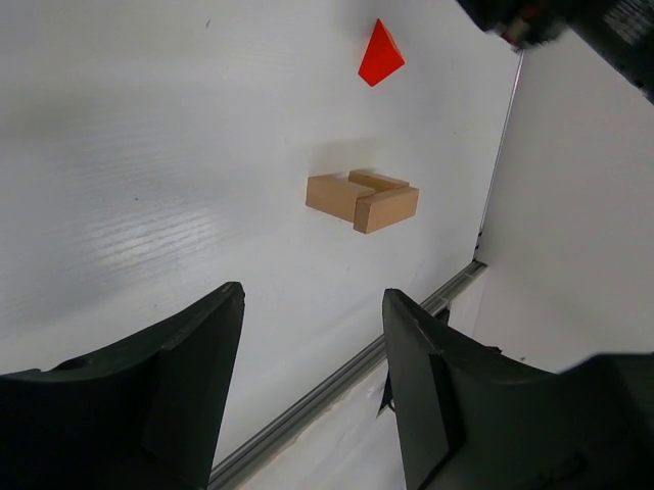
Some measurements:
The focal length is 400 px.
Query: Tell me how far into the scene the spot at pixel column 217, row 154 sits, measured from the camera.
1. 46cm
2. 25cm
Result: 2
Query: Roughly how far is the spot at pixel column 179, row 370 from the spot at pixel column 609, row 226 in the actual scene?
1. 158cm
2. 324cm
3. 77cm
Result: 3
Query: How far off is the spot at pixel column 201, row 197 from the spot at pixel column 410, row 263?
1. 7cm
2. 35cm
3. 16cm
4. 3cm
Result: 2
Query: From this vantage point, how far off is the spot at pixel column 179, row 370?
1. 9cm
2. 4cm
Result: 1
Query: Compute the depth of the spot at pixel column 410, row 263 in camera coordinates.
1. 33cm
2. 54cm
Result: 2
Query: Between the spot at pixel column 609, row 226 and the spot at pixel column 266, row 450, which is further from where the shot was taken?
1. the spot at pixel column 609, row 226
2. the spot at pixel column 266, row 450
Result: 1
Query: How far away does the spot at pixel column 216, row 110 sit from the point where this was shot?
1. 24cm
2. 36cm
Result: 1
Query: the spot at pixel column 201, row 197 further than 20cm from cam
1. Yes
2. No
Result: 1
